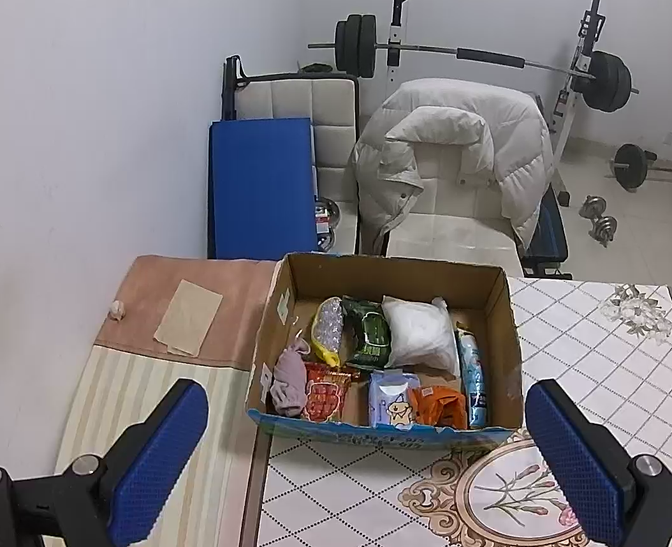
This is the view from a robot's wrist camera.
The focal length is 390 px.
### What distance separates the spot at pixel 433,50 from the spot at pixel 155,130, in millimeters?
1473 mm.

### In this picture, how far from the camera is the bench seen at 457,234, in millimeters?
1163 mm.

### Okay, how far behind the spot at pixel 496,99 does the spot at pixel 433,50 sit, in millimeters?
711 mm.

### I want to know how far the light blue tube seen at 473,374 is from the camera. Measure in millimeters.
533 mm.

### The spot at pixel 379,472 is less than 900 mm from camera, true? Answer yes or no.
Yes.

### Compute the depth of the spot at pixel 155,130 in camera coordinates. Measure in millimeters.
758 mm.

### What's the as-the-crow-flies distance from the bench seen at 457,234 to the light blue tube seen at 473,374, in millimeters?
708 mm.

